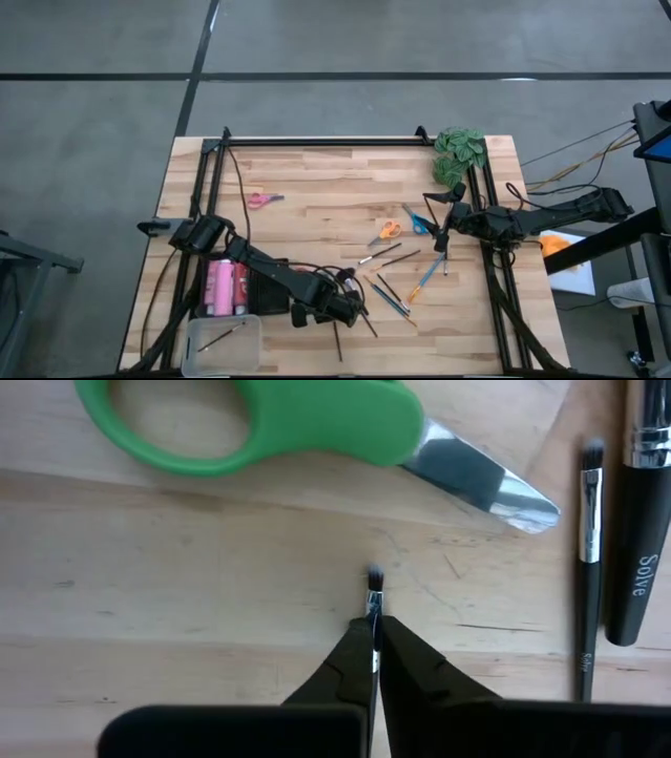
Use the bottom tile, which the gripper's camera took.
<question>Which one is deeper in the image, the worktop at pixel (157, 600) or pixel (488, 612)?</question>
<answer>Pixel (488, 612)</answer>
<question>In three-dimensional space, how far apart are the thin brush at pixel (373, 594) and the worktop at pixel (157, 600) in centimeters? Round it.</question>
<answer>About 6 cm</answer>
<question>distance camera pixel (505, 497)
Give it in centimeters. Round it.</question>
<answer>About 9 cm</answer>
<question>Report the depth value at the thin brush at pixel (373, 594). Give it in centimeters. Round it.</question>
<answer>About 10 cm</answer>
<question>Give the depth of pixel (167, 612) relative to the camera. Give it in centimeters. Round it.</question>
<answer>About 9 cm</answer>
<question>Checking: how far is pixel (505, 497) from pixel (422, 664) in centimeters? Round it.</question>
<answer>About 5 cm</answer>
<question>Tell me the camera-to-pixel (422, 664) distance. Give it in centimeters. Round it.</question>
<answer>About 7 cm</answer>
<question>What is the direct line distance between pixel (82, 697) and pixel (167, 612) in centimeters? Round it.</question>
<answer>About 4 cm</answer>
